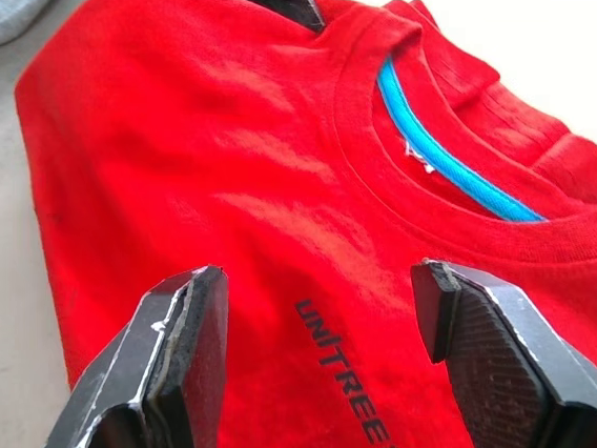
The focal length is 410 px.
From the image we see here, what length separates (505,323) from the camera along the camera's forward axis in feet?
0.225

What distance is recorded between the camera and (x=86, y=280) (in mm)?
146

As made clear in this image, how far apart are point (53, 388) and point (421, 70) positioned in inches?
7.45

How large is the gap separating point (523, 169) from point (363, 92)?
0.074 m

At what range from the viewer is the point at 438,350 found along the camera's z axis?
89 mm

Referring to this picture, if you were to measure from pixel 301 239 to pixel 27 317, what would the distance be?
0.095 meters

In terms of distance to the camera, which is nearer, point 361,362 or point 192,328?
point 192,328

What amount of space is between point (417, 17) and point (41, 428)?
0.229 m

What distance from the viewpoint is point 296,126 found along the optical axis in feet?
0.583

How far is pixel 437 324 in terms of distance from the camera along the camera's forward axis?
0.086 m

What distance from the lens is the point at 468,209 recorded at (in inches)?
6.44

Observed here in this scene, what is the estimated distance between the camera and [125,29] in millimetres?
177

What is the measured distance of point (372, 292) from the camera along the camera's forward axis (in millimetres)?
145

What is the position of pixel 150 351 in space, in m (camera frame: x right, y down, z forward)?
(-0.023, 0.020, 0.062)

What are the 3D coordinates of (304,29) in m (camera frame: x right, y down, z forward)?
(0.003, -0.094, 0.201)

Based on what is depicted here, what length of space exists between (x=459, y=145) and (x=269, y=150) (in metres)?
0.079

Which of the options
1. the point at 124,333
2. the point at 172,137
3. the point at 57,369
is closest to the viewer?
the point at 124,333

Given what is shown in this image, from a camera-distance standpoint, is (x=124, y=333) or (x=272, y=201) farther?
(x=272, y=201)

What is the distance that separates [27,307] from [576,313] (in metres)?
0.187

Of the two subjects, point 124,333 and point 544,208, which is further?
point 544,208

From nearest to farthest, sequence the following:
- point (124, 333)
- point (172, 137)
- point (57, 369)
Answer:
point (124, 333)
point (57, 369)
point (172, 137)

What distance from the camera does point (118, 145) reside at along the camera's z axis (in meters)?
0.162

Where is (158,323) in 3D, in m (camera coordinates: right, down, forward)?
(-0.023, 0.017, 0.067)
